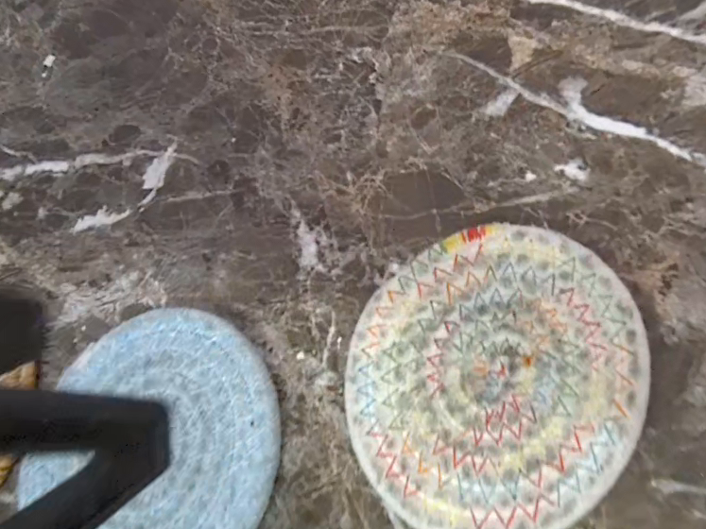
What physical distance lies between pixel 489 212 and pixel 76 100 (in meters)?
0.215

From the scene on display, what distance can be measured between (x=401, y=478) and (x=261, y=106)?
0.167 metres

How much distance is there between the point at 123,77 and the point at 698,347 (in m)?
0.284

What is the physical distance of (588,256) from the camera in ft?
0.682

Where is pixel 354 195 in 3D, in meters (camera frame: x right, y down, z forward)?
(0.003, -0.026, 0.266)

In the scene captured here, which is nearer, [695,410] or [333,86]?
[695,410]

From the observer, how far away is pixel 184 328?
271mm

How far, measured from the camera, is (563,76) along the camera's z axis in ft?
0.796

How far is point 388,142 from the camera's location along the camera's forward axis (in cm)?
26.7

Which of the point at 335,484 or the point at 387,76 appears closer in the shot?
the point at 335,484

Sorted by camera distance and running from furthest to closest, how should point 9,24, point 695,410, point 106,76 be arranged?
1. point 9,24
2. point 106,76
3. point 695,410

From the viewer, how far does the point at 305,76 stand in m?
0.296

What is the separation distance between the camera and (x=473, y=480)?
0.202 meters

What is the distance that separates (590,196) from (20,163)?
0.268 m

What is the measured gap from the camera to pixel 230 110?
30.7 cm

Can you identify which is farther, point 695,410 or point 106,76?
point 106,76

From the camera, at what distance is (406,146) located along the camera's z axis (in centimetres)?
26.3

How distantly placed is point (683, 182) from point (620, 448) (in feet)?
0.303

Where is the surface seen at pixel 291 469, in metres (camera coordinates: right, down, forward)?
(-0.020, 0.070, 0.239)

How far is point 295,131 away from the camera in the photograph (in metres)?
0.288

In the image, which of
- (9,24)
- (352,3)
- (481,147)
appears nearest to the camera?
(481,147)

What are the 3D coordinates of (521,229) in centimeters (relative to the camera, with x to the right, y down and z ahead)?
(6.1, -1.2, 22.3)

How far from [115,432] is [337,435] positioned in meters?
0.113
